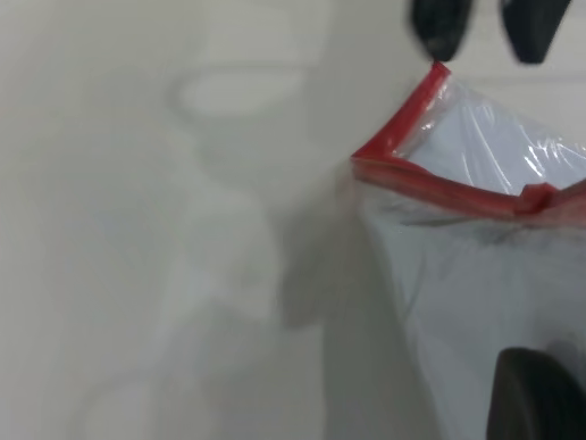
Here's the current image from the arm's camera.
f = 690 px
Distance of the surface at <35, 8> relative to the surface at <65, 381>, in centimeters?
Roughly 21.9 centimeters.
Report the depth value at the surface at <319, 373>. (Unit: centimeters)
Maybe 27.2 centimeters.
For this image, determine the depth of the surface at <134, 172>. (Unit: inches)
Somewhere near 12.8 inches.
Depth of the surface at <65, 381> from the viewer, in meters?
Approximately 0.266 meters.
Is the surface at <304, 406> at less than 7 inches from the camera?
Nope
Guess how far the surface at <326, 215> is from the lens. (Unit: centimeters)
The camera is 31.6 centimeters from the surface at <326, 215>.
